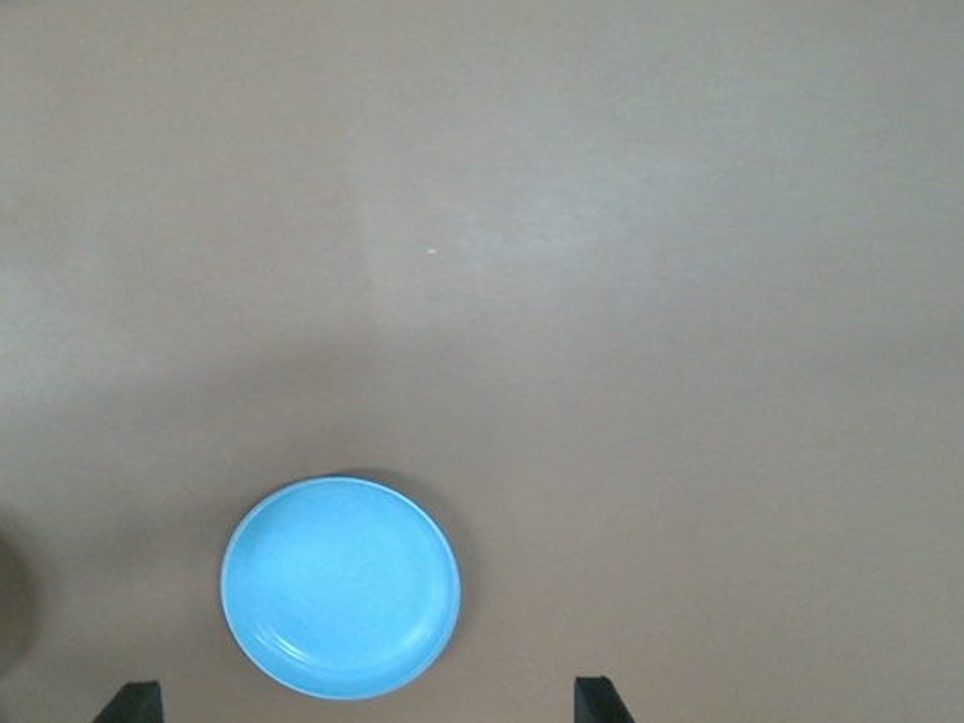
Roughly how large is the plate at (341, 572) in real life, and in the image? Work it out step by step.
Real size ≈ 20.1 cm
Edge pixels: (235, 535), (446, 641)
Size in pixels = √((446 - 235)² + (641 - 535)²) = 236 px
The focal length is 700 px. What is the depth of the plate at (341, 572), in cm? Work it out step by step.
Distance from the camera = focal length × real size / size in pixels = 700 × 20.1 / 236 = 59.6 cm
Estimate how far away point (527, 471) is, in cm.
59.2
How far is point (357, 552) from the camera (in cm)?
59.9
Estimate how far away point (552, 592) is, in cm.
61.3
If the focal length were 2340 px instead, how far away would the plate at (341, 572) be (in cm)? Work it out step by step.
Distance from the camera = focal length × real size / size in pixels = 2340 × 20.1 / 236 = 199.3 cm
